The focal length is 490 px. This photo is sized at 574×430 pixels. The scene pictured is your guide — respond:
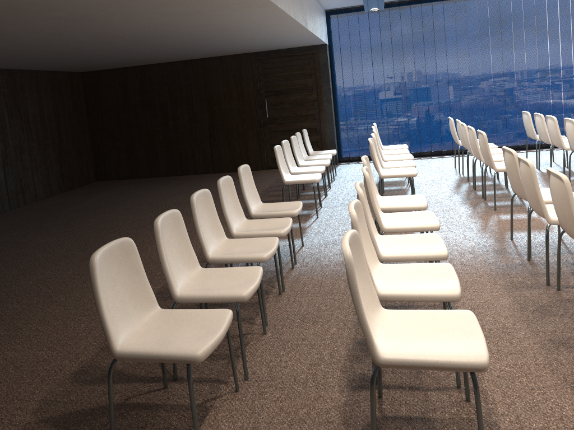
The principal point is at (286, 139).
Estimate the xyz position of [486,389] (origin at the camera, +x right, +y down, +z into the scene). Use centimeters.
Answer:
(98, 123, 241)

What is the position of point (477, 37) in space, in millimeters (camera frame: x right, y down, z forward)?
(3676, -1972, 9490)

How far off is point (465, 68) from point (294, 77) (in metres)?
3.37

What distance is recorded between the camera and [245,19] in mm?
5805

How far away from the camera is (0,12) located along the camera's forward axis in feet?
13.7

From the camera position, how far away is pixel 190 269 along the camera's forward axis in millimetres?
3071

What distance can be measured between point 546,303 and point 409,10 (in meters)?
7.42

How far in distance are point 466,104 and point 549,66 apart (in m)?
1.65

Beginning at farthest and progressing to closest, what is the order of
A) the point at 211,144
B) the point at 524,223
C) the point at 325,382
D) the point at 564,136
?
the point at 211,144 > the point at 564,136 > the point at 524,223 > the point at 325,382

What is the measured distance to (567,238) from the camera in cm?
441

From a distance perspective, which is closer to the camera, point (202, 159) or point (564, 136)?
point (564, 136)

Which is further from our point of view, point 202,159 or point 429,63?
point 202,159

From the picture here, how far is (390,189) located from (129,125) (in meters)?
6.21

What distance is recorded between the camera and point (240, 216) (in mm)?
4249

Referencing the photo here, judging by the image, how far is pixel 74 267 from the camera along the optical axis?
4.98 meters

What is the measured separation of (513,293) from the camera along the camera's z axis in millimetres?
3425

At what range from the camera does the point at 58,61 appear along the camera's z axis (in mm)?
8288

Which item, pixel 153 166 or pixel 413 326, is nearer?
pixel 413 326

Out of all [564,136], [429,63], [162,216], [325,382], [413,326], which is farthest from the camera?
[429,63]

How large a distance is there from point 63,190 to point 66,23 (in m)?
5.89

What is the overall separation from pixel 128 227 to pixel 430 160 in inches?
225

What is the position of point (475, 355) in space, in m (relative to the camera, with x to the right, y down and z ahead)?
(0.72, 0.82, 1.87)

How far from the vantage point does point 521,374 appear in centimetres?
250
